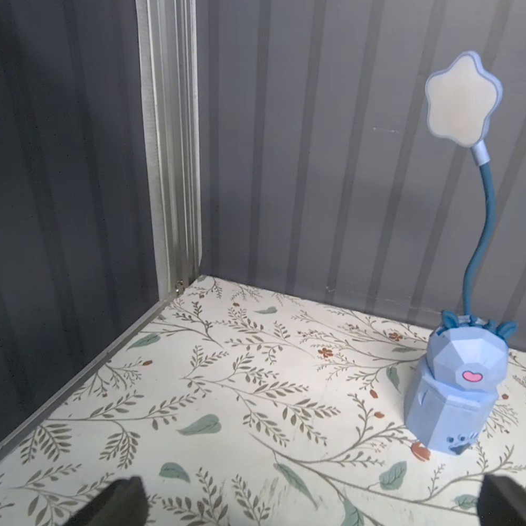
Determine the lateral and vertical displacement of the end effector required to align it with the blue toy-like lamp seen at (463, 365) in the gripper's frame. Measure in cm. 10.9 centimeters right; 6.5 centimeters down
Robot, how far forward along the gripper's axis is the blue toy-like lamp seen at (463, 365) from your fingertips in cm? 13.7 centimeters
